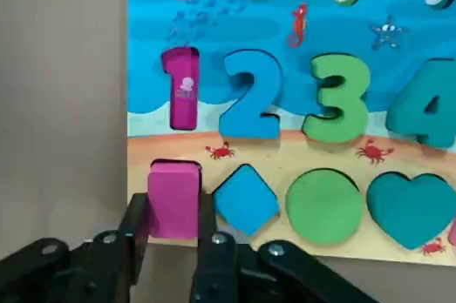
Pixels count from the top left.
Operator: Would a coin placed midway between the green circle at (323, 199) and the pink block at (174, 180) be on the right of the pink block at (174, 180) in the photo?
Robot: yes
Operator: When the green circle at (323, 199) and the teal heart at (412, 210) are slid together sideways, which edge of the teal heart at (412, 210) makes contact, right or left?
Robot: left
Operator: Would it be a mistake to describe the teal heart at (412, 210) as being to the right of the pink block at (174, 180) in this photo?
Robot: no
